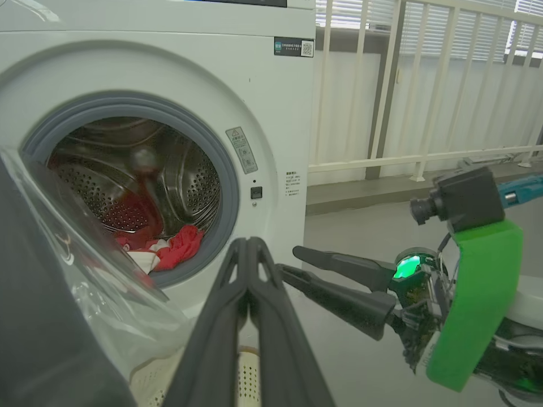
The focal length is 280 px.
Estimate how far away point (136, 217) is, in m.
0.80
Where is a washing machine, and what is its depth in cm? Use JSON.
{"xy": [194, 68], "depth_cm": 37.0}
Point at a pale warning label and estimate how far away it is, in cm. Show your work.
Pixel: (235, 133)
Edge pixels: (233, 128), (253, 171)
Size in pixels = √((253 - 233)² + (171 - 128)²) = 47 px
Physical size ≈ 7.7 cm
Depth = focal length × physical size / size in pixels = 280 × 7.7 / 47 = 45.9 cm
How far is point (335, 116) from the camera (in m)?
1.26
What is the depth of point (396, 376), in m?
0.61
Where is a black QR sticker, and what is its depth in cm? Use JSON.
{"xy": [307, 44], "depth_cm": 39.7}
